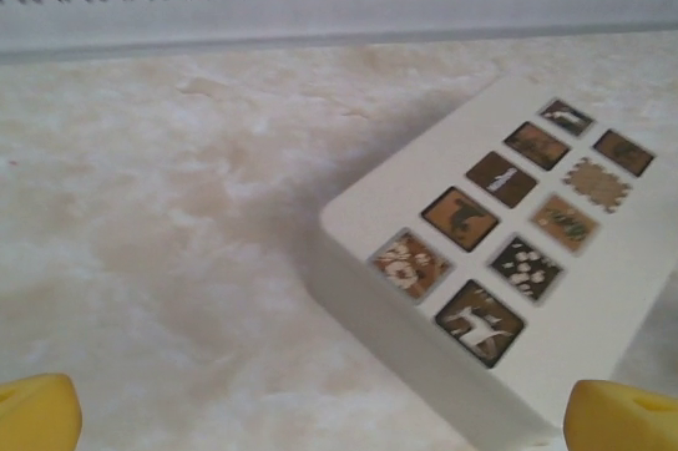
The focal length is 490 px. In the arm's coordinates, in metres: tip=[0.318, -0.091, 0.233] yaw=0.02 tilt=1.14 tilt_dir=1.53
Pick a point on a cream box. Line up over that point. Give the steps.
Cream box: at (601, 320)
Going straight down, the gripper lands: below the image
Error right in the image: about 0.178 m
Error up in the image: about 0.100 m
Image right, in the arm's axes = (cos(yaw), sin(yaw)) = (cos(0.02), sin(0.02)) = (1.000, 0.020)
Image up, in the arm's axes = (-sin(yaw), cos(yaw)) = (-0.020, 1.000)
Move = error right * image right + error up * image up = 0.178 * (1.000, 0.020) + 0.100 * (-0.020, 1.000) = (0.176, 0.104) m
Goal = tip + move = (0.318, -0.091) + (0.176, 0.104) = (0.494, 0.013) m
Length of the move = sqrt(0.176^2 + 0.104^2) = 0.204 m
Lined up to begin with (within 0.02 m)? 0.204 >= 0.02, so no
